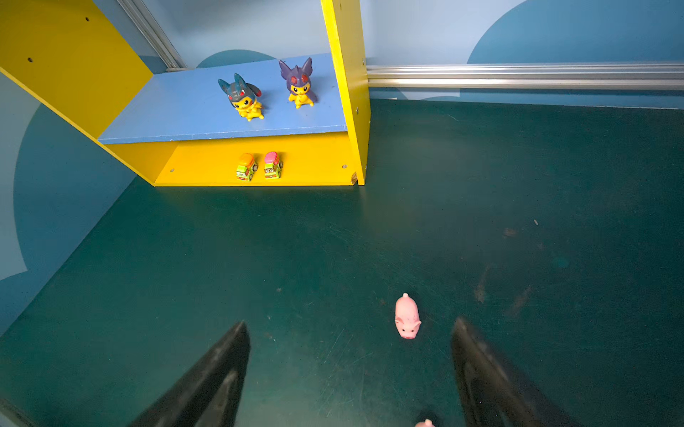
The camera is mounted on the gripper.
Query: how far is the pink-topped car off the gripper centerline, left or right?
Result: For the fingers to line up with the pink-topped car, the hand should shift 14.5 centimetres to the left.
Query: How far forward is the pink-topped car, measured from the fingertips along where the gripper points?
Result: Along the tool axis, the pink-topped car sits beyond the tool tip by 40.8 centimetres.
